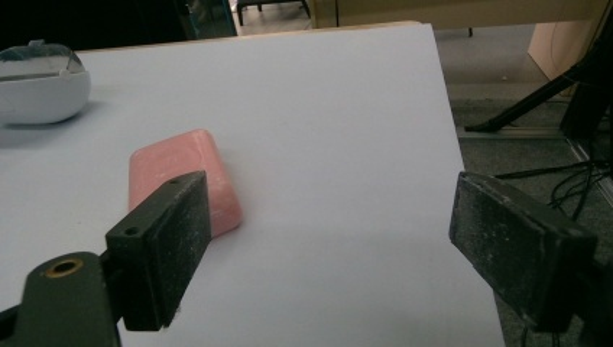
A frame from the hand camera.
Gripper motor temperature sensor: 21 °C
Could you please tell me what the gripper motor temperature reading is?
It is 21 °C.

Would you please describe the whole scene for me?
Two dark gripper fingers reach over a white tabletop, with a pink block that looks like a bar of soap near the left one. A white, rounded object with a clear-looking upper part sits at the left edge. Beyond the table there is a grey floor with some black cables on the right.

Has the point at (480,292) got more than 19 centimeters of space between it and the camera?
no

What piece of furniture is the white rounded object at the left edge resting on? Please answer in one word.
Table

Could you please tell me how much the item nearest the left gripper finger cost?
Sorry, the photo can't show its price.

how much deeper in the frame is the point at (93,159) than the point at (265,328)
Approximately 13.1 centimeters.

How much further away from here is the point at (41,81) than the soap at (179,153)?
Something like 10.1 centimeters.

